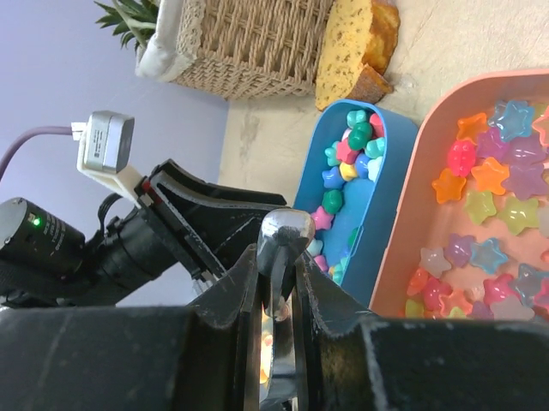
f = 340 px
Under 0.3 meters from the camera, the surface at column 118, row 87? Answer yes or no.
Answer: No.
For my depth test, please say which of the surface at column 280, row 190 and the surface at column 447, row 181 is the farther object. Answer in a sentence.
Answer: Seen from the camera, of the surface at column 280, row 190 and the surface at column 447, row 181 the further one is the surface at column 280, row 190.
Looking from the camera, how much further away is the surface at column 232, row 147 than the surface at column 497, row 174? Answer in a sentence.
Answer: The surface at column 232, row 147 is farther from the camera than the surface at column 497, row 174 by 0.469 meters.
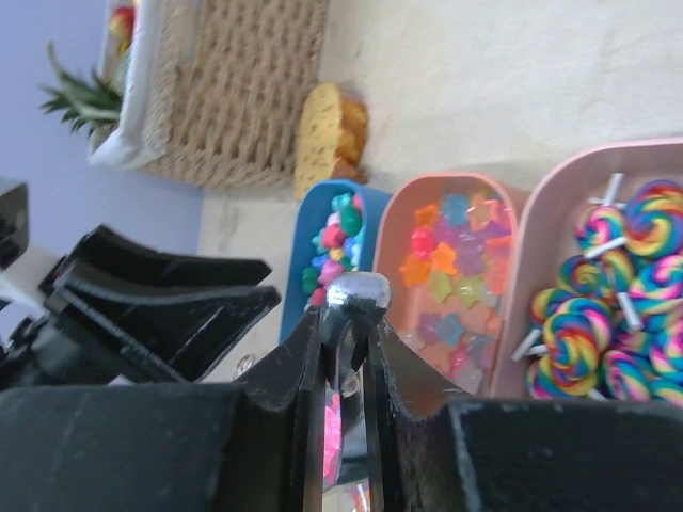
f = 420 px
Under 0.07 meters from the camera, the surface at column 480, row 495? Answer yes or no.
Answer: Yes.
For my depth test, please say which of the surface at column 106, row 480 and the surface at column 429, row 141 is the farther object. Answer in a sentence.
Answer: Seen from the camera, of the surface at column 106, row 480 and the surface at column 429, row 141 the further one is the surface at column 429, row 141.
